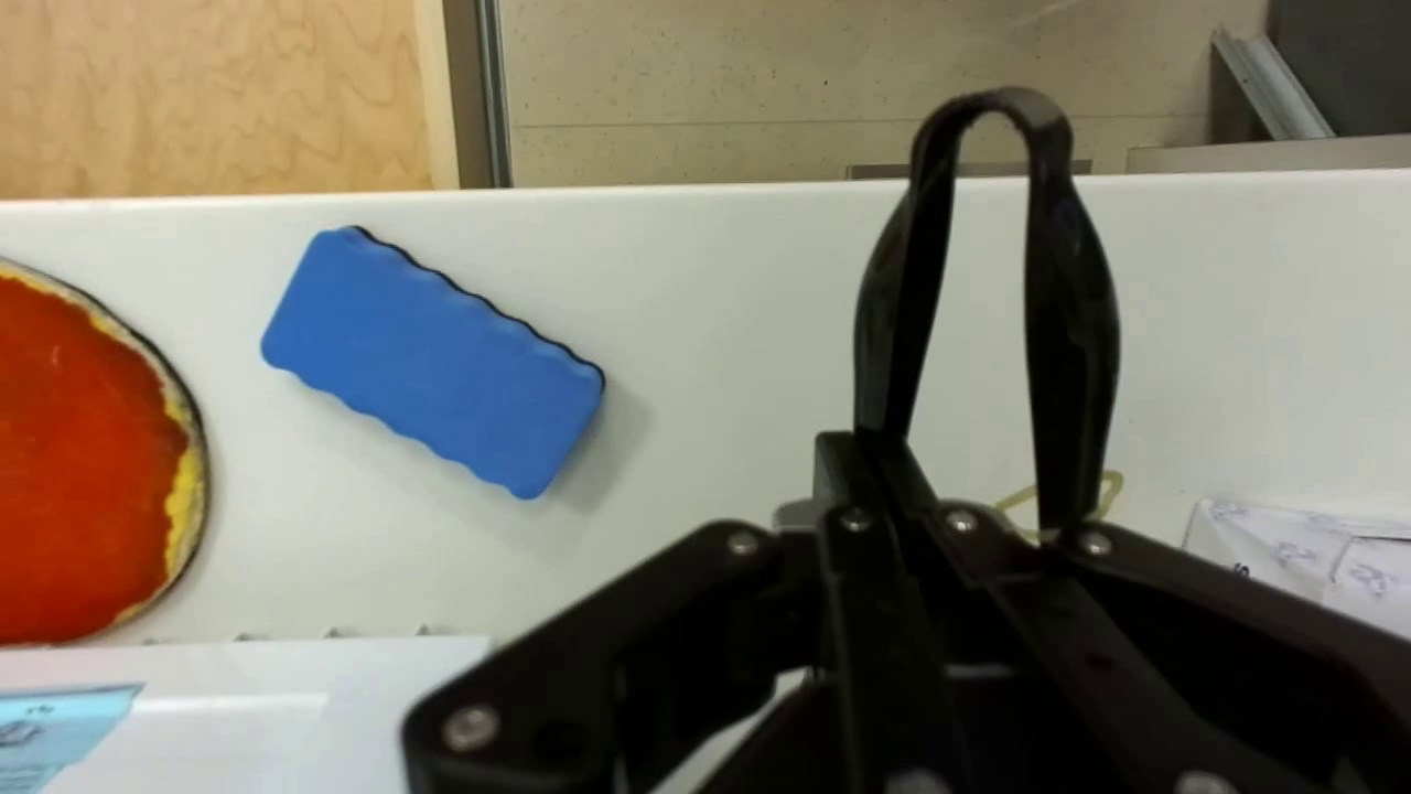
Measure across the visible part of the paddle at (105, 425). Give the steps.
Real size ≈ 12.4 cm
Endpoints: (105, 309), (105, 630)
Apparent size = 630 - 309 = 321 px
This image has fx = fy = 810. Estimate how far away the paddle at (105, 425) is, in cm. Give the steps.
Distance = focal length * real size / apparent size = 810 * 12.4 / 321 = 31.3 cm
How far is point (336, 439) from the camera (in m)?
0.302
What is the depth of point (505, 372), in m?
0.278
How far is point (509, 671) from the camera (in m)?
0.093
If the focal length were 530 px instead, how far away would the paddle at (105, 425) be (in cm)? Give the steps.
Distance = focal length * real size / apparent size = 530 * 12.4 / 321 = 20.5 cm
